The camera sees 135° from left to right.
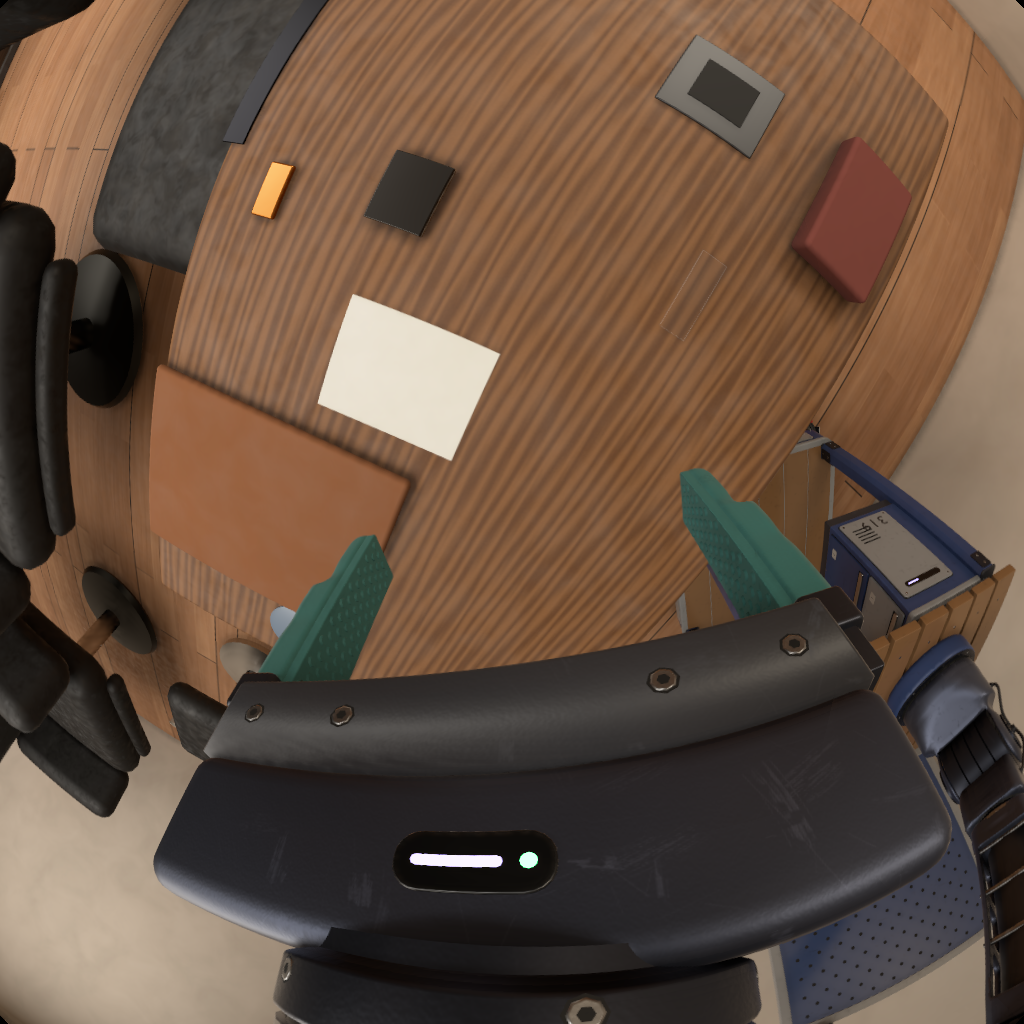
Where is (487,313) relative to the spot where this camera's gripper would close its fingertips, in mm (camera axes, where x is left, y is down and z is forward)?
(24, -157, 154)

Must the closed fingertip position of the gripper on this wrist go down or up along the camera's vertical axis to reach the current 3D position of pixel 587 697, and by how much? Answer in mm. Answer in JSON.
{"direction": "down", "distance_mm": 20}

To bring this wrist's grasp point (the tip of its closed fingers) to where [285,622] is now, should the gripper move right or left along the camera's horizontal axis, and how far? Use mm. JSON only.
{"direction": "left", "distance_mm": 283}

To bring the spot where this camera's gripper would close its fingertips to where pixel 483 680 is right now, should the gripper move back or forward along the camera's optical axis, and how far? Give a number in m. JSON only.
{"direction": "back", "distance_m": 0.089}

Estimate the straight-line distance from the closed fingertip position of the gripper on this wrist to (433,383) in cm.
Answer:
22.1

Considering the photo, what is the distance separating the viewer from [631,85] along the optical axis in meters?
0.21

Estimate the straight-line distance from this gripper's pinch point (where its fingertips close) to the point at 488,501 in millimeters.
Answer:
232

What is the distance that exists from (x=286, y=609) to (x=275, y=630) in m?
0.05

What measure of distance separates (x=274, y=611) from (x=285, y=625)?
0.02 metres

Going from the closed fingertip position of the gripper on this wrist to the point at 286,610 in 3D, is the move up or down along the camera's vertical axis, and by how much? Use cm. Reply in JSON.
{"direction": "down", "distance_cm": 11.2}

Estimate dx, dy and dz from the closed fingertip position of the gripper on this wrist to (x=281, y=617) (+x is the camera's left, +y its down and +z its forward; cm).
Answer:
(28.7, 12.3, 31.4)

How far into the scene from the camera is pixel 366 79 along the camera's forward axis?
0.678ft

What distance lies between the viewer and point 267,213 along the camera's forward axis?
25.7cm

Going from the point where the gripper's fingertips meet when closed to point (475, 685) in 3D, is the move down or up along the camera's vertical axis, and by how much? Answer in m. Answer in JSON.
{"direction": "down", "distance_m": 0.021}

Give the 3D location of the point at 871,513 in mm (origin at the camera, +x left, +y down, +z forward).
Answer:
(-788, 3, 720)

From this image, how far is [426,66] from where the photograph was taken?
0.20m

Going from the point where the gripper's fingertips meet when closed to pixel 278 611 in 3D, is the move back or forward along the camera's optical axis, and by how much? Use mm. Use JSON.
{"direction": "forward", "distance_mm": 309}

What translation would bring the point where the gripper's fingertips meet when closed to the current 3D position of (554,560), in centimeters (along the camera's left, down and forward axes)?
(-3.5, 4.1, 25.7)

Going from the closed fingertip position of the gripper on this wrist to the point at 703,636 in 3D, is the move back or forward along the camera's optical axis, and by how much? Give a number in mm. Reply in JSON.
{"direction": "back", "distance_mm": 93}

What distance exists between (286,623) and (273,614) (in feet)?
0.07
